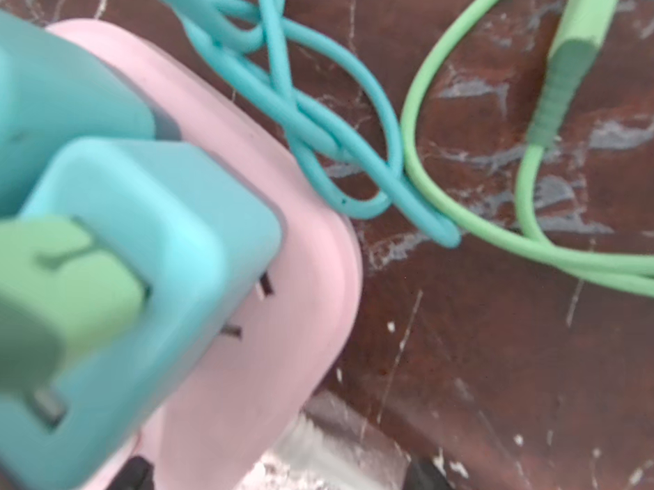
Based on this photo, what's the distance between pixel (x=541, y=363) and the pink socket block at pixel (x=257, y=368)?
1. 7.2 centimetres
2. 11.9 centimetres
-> 1
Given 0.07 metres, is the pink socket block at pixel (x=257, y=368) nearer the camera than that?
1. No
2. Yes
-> 1
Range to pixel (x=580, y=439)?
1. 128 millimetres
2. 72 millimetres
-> 1
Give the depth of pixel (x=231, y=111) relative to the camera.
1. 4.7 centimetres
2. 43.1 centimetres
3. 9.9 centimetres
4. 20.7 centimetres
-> 3
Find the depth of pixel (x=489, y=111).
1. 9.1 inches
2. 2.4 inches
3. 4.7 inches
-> 3
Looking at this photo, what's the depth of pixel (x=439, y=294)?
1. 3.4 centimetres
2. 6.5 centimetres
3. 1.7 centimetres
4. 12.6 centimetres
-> 4
